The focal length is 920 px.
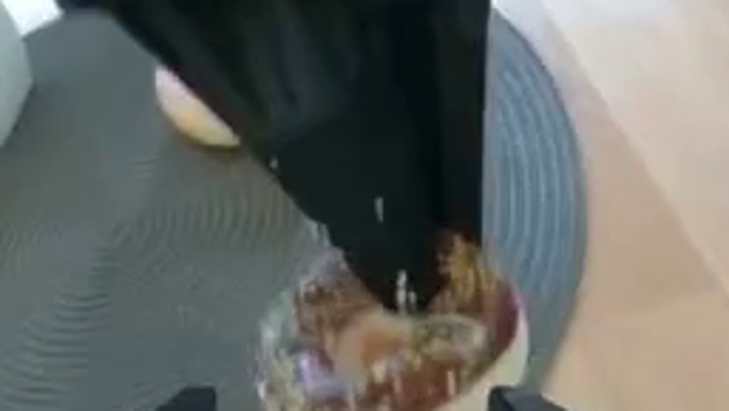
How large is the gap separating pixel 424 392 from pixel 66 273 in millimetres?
259

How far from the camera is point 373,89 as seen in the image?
0.154 m

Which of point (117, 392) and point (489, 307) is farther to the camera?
point (117, 392)

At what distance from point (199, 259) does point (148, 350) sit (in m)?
0.044

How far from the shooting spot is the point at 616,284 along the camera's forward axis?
30.8 cm

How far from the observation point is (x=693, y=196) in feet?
1.065

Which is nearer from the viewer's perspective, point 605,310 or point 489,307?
point 489,307

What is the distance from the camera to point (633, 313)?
0.299 metres

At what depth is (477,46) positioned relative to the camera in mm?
171

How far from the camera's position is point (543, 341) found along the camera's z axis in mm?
300

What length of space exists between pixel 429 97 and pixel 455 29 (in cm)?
1.3

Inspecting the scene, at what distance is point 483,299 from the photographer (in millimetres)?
167

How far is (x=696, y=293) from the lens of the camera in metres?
0.298

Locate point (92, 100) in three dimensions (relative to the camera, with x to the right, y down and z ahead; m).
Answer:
(-0.138, -0.053, 0.457)

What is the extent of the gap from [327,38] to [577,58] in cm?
26.0

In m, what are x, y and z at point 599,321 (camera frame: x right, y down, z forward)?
(0.074, 0.038, 0.300)

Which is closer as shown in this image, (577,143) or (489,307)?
(489,307)
